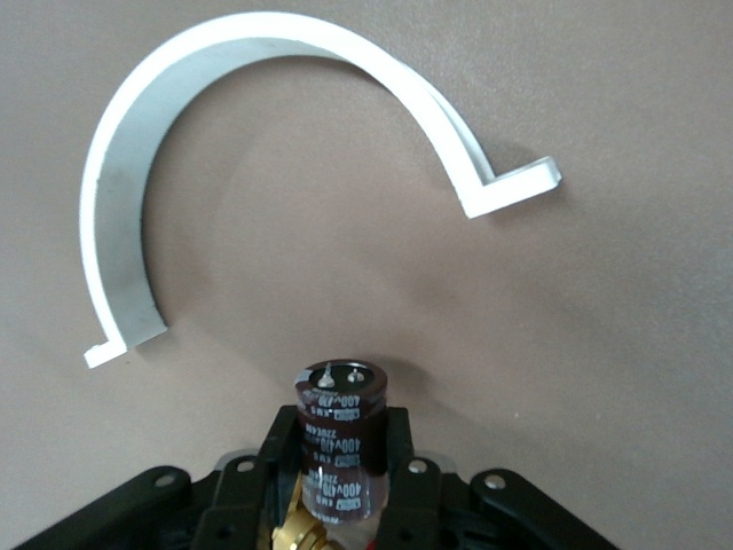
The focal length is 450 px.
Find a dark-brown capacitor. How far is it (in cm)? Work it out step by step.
Position in the image: (340, 435)
Edge pixels: (339, 360), (350, 523)
Apparent size = √((350 - 339)² + (523 - 360)²) = 163 px
Physical size ≈ 5.3 cm
Distance = focal length × physical size / apparent size = 450 × 5.3 / 163 = 14.6 cm
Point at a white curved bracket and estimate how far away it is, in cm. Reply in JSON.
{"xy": [119, 228], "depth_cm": 18.4}
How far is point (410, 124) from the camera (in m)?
0.151
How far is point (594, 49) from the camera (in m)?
0.129
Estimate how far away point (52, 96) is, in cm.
19.3
